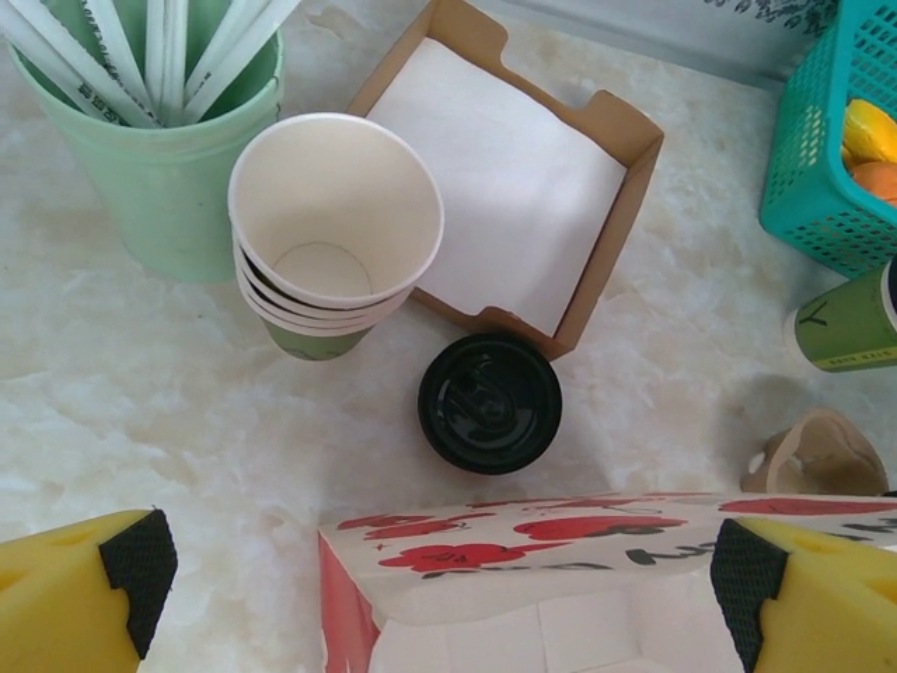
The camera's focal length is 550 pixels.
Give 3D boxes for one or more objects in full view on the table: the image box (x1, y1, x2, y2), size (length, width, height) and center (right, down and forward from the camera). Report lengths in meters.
- black plastic lid: [418, 334, 562, 475]; [0.086, 0.084, 0.047]; [0.023, 0.045, 0.363] m

